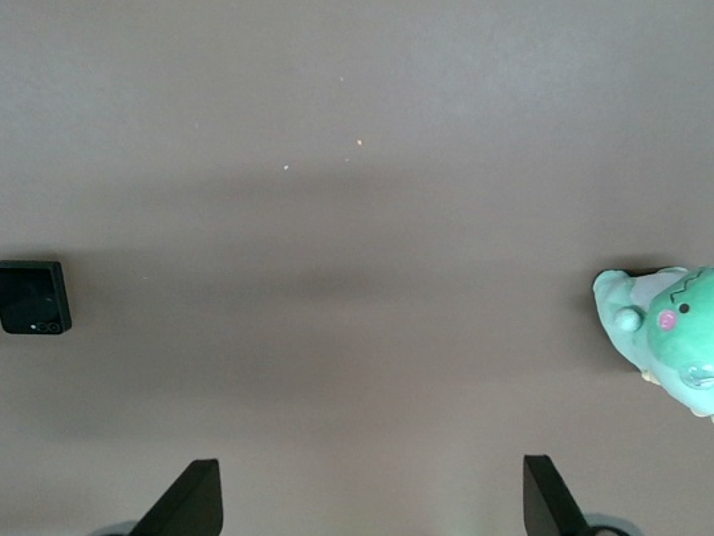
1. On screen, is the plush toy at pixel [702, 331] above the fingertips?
Yes.
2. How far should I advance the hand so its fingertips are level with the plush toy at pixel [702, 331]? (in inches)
Around 9.3 inches to go.
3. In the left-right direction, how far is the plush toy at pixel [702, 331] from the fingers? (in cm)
Probably 24.6 centimetres to the right.
